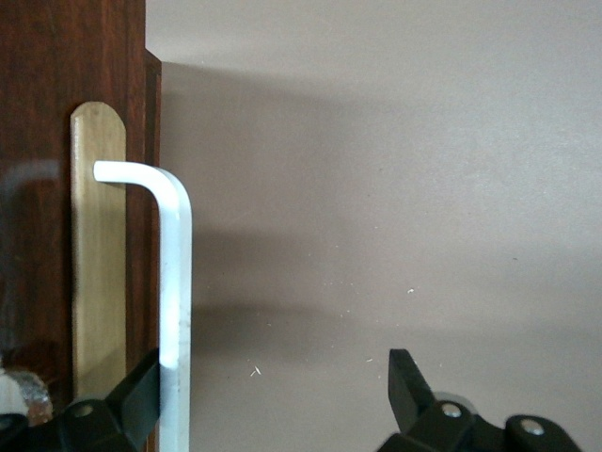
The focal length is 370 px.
Operator: Right or left: which way to slide the gripper toward the white handle?
Robot: left
Operator: on the wrist cam picture how far up or down is the white handle from where the fingers aim
Measure in centimetres.
Robot: up: 7.8
